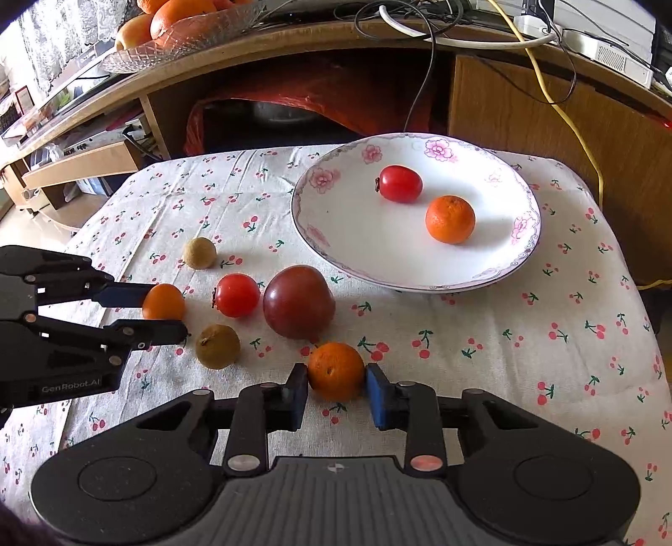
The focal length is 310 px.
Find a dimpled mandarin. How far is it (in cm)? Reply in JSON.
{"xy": [336, 370], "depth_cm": 13.1}
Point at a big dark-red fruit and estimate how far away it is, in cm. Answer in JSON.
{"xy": [299, 301], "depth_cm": 16.1}
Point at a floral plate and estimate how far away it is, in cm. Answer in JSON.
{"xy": [521, 256], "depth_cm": 15.9}
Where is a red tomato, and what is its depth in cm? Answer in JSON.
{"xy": [400, 184], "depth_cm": 22.1}
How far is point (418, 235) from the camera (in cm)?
21.4
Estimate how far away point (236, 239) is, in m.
0.24
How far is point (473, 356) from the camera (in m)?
0.16
